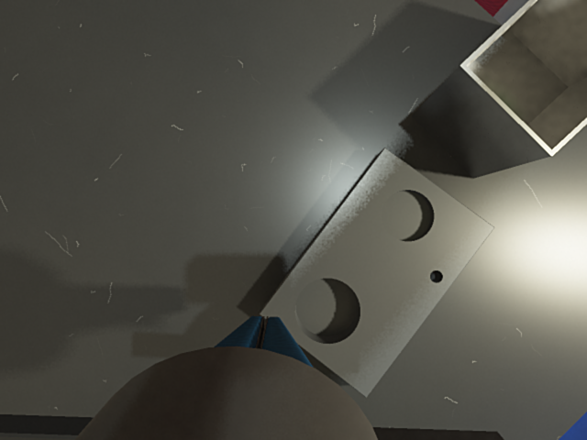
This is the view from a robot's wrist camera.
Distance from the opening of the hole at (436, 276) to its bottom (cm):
0.8
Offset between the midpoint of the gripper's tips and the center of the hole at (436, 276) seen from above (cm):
9.8
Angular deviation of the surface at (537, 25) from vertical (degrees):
0
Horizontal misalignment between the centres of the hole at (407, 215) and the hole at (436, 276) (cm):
3.9
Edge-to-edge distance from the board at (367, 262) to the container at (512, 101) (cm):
2.2
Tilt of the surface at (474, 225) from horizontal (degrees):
0
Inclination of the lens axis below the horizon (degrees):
87
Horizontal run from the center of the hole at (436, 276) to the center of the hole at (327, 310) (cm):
6.7
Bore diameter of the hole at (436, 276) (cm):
0.7
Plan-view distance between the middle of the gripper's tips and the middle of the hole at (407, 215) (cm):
9.7
